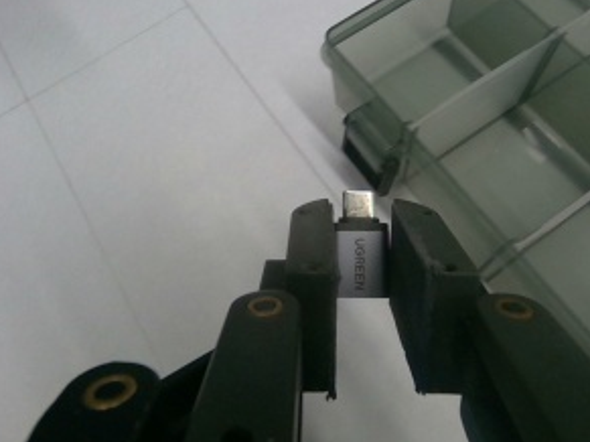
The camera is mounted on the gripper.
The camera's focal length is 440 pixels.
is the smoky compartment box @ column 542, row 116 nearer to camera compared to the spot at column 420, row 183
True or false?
false
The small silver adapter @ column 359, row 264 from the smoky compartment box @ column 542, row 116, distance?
The small silver adapter @ column 359, row 264 and the smoky compartment box @ column 542, row 116 are 129 mm apart.
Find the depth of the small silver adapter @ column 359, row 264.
The estimated depth of the small silver adapter @ column 359, row 264 from the camera is 94 mm.
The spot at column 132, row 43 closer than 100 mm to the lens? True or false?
false
